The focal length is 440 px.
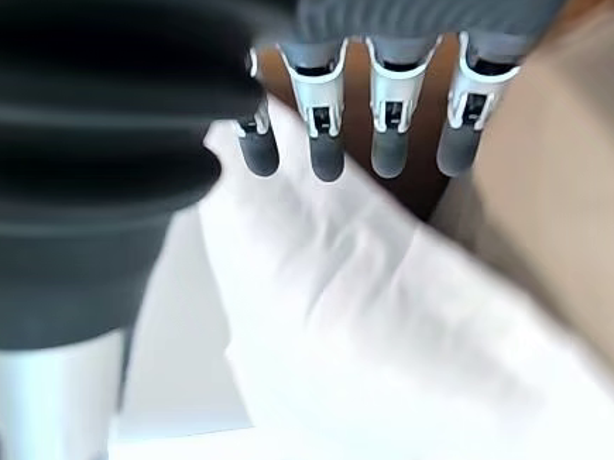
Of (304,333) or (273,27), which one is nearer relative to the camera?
(273,27)

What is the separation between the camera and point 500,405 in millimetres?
373

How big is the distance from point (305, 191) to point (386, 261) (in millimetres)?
126

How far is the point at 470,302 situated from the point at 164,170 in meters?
0.38

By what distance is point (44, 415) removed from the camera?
0.08 m

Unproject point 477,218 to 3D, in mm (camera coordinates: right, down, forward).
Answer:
(192, -13, 493)

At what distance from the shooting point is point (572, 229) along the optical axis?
0.36 metres

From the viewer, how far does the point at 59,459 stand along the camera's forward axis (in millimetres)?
80

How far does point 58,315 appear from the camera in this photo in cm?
6.9

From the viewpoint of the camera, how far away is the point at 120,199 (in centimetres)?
6.4

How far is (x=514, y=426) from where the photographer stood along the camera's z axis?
14.55 inches

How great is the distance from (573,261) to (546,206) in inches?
2.36

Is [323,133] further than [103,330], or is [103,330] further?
[323,133]

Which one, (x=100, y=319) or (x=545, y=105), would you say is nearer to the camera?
(x=100, y=319)

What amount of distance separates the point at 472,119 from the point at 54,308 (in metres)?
0.12

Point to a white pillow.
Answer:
(417, 353)

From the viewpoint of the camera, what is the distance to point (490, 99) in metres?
0.13

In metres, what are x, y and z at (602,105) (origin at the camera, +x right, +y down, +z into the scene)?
(0.239, -0.101, 0.356)
